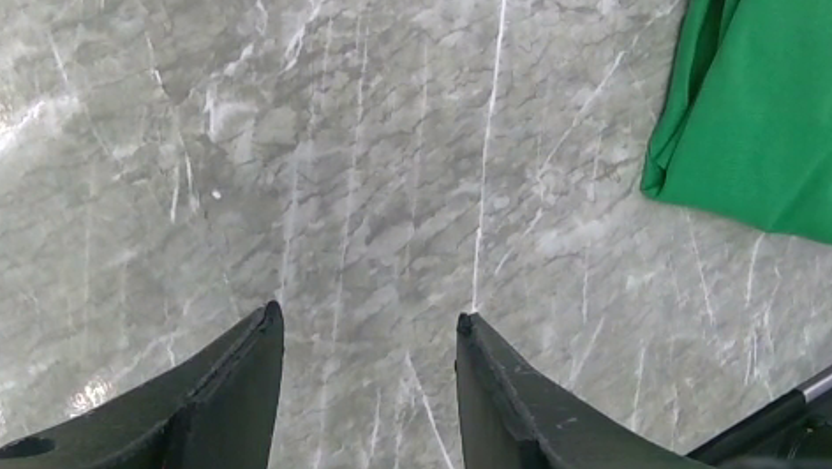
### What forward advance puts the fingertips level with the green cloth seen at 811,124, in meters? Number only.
0.221

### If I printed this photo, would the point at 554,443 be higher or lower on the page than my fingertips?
lower

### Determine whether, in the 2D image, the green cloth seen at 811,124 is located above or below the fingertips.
above

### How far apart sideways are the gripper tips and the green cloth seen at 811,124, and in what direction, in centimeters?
23.9 to the right

